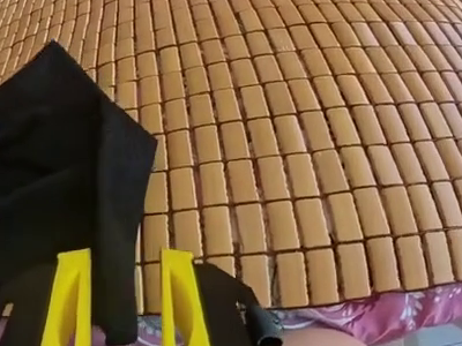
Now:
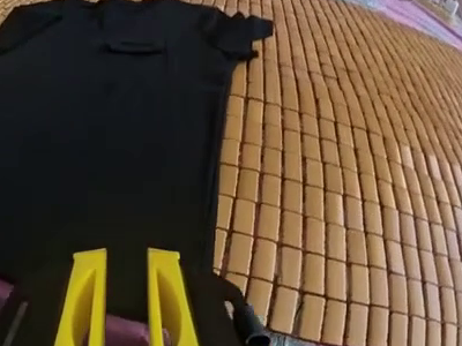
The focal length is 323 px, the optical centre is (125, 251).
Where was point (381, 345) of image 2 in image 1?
[393, 284]
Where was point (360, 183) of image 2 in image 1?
[316, 90]
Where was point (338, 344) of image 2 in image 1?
[335, 300]
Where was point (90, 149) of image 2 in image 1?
[17, 178]
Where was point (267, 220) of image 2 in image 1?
[210, 182]
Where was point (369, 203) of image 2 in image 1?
[332, 110]
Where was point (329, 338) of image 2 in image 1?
[321, 298]
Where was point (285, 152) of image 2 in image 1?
[215, 92]
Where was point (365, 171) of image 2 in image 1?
[318, 72]
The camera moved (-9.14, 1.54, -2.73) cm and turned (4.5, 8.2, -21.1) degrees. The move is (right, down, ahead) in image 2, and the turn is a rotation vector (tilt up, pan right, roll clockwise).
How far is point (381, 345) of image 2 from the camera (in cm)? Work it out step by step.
Same point in image 1: (393, 284)
Lens distortion: too large to triangulate
Depth by eye ≈ 22.9 cm
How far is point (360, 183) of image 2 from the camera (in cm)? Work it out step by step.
Same point in image 1: (316, 90)
Lens distortion: too large to triangulate
Depth by eye ≈ 30.5 cm
